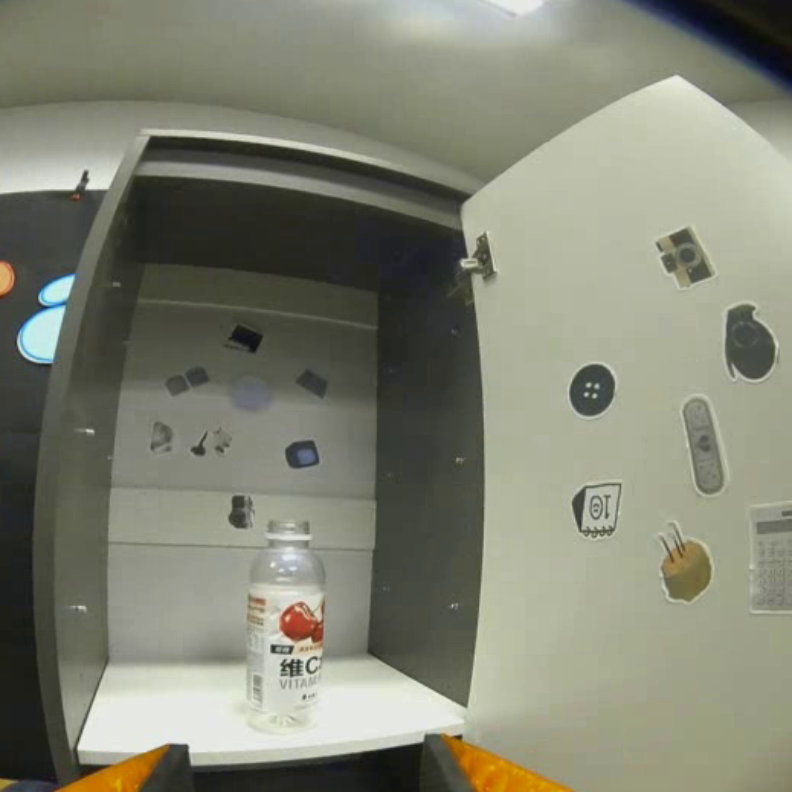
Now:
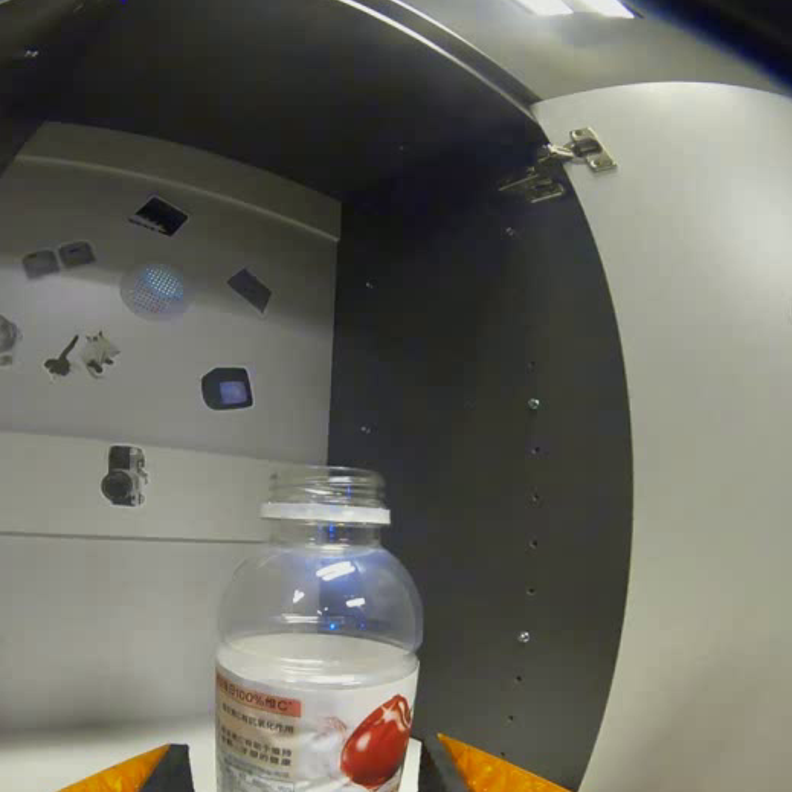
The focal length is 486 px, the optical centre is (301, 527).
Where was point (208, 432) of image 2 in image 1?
[291, 483]
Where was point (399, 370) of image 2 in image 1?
[404, 435]
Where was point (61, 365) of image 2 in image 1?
[200, 450]
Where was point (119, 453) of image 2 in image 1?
[238, 499]
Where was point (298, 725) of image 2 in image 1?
[266, 608]
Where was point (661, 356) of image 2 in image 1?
[507, 430]
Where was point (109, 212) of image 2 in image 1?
[211, 341]
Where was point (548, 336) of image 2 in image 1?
[465, 416]
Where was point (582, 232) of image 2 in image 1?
[475, 334]
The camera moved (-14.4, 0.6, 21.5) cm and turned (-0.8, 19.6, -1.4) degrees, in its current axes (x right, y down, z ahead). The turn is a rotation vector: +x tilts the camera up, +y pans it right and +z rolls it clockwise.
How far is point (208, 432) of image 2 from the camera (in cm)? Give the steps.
Same point in image 1: (291, 483)
Lens distortion: too large to triangulate
Estimated depth ≈ 35.0 cm
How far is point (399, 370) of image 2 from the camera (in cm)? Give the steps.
Same point in image 1: (404, 435)
Lens distortion: too large to triangulate
Estimated depth ≈ 35.2 cm
